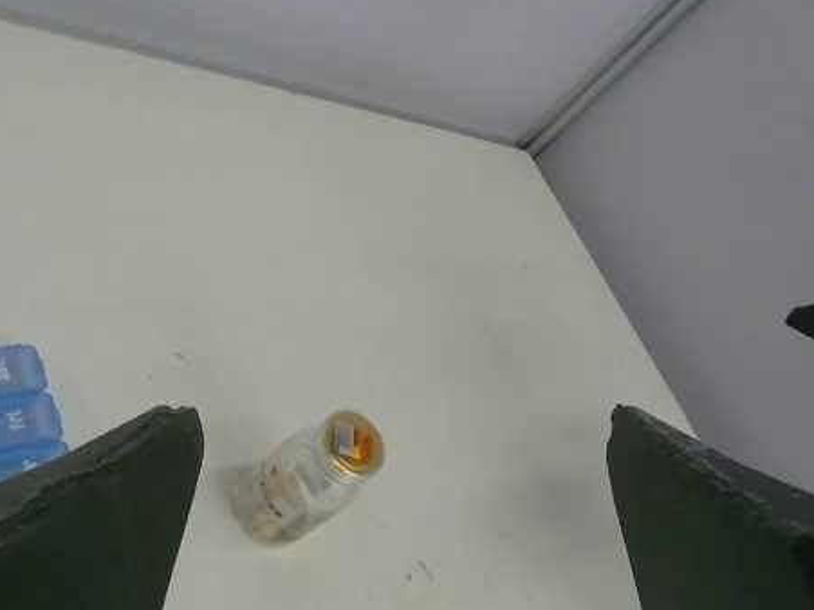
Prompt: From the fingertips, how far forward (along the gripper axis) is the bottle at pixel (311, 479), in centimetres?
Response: Still 9.8 cm.

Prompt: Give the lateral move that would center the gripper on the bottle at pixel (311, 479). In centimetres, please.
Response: I'd say 4.7 cm left.

